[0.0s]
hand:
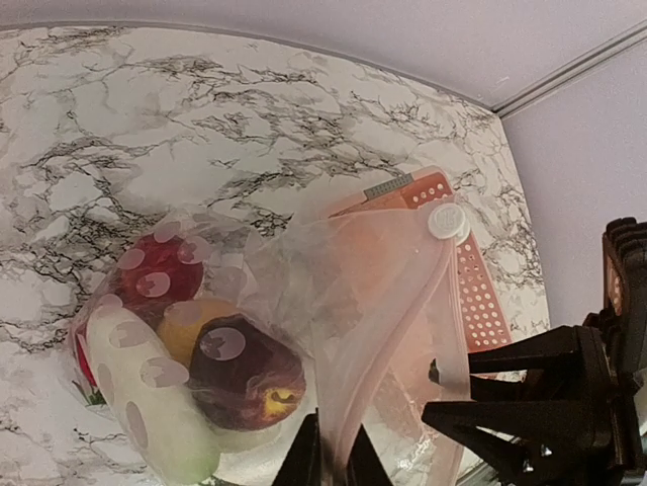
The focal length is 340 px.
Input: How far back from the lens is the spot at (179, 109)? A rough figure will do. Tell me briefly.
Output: 352 mm, roughly.
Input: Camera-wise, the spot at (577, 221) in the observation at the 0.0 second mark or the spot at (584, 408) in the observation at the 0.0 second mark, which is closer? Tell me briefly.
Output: The spot at (584, 408) in the observation at the 0.0 second mark is in front.
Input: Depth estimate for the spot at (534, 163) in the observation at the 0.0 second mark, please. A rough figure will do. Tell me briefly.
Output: The depth is 706 mm.
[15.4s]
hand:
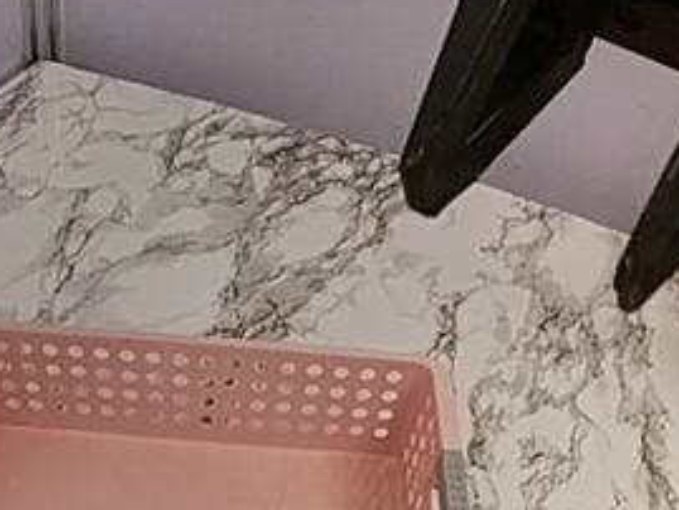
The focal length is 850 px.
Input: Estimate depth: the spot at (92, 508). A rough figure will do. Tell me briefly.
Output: Estimated at 454 mm.
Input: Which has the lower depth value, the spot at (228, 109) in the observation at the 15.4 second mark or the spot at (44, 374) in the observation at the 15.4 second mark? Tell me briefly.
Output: Pretty sure it's the spot at (44, 374) in the observation at the 15.4 second mark.
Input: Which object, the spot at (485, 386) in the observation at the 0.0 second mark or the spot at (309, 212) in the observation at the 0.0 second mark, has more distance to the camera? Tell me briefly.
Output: Farther: the spot at (309, 212) in the observation at the 0.0 second mark
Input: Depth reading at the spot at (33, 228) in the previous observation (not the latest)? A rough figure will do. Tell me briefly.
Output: About 248 mm from the camera.
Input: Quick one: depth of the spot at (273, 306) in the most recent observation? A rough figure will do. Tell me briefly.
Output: That's 603 mm.
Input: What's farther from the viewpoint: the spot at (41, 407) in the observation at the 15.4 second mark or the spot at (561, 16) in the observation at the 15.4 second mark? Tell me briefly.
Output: It would be the spot at (41, 407) in the observation at the 15.4 second mark.
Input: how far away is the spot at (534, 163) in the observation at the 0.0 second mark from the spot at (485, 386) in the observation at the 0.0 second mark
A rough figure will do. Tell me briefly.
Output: The distance is about 746 mm.
